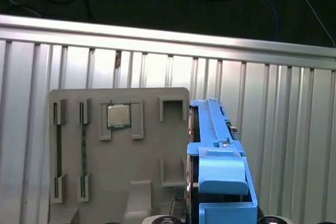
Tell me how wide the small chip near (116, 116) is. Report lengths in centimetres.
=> 3.3 centimetres
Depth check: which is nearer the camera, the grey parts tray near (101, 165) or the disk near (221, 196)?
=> the disk
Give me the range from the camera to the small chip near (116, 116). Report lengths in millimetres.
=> 442 millimetres
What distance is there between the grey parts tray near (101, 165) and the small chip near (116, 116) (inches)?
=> 3.1 inches
